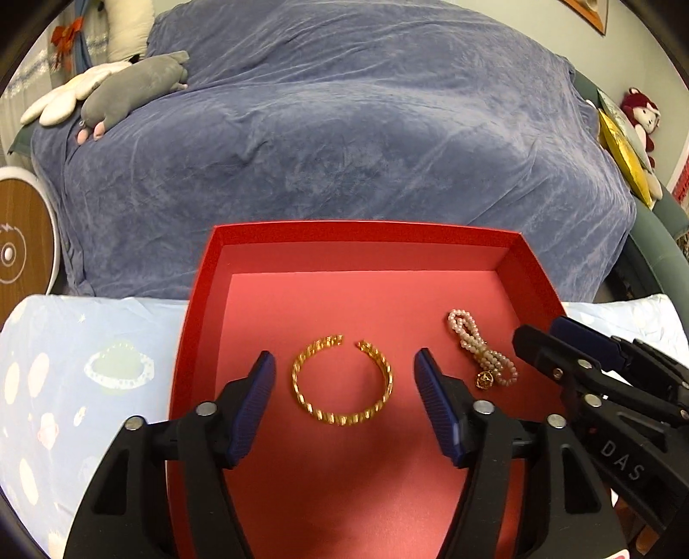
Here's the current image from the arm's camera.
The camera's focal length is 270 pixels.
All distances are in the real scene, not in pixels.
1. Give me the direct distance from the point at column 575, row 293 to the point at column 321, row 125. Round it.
~102 cm
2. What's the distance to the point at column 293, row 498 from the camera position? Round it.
The point at column 293, row 498 sits about 11 cm away.
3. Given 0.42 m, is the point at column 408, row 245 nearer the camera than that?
Yes.
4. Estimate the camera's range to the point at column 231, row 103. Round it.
It's about 48 cm away.
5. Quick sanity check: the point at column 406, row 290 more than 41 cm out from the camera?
No.
